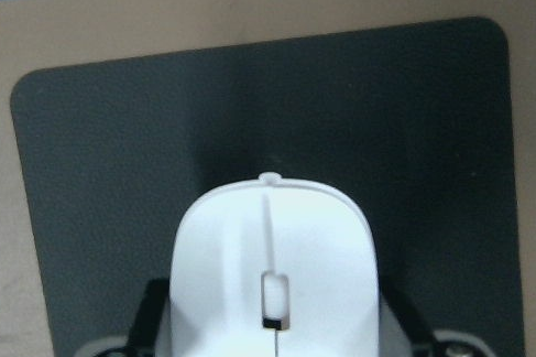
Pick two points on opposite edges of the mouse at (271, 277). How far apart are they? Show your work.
Real span ≈ 5.5 cm
Endpoints: (171, 277), (376, 277)
Apparent span = 376 - 171 = 205 px
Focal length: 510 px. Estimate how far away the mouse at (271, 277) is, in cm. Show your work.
Distance = focal length * real span / apparent span = 510 * 5.5 / 205 = 13.7 cm
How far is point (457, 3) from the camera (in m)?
0.17
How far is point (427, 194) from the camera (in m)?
0.18
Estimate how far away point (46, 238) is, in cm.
17.9
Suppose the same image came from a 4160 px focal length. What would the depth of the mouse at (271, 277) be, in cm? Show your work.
Distance = focal length * real span / apparent span = 4160 * 5.5 / 205 = 111.6 cm
